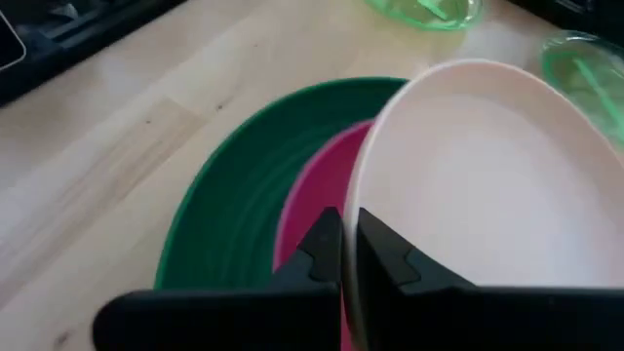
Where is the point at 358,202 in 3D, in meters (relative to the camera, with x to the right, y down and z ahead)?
(0.014, 0.008, 0.099)

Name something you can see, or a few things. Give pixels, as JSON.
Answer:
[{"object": "magenta plate", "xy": [322, 200]}]

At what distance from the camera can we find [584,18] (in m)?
0.36

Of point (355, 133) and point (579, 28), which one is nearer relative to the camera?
point (355, 133)

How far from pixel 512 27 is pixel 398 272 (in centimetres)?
38.6

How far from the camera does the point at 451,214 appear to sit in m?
0.14

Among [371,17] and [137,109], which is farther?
[371,17]

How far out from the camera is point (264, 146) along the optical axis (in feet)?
0.54

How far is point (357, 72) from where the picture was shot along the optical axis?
248 millimetres

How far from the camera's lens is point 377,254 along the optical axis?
73 millimetres

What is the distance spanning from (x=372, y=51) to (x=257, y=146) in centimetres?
15.8

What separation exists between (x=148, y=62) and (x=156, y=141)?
0.208 feet

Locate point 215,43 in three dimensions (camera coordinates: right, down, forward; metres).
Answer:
(-0.069, -0.097, 0.231)

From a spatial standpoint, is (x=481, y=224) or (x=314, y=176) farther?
(x=314, y=176)

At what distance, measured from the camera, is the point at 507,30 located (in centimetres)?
33.7

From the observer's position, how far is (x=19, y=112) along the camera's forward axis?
0.17 m

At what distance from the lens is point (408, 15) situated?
304mm

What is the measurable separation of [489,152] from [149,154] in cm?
17.5
